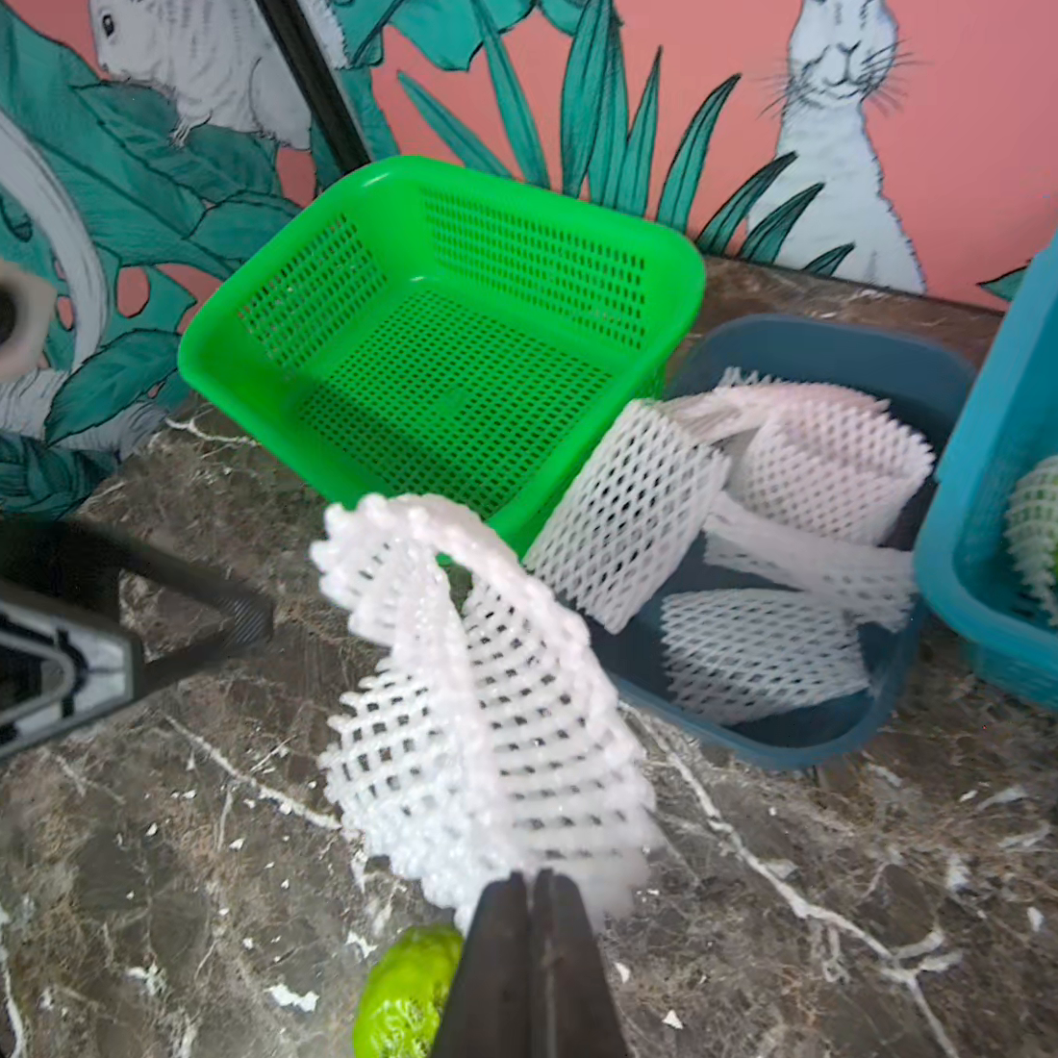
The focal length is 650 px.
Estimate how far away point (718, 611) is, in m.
0.357
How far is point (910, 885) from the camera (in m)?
0.300
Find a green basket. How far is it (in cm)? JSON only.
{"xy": [446, 326], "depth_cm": 57.3}
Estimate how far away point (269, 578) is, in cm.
49.6
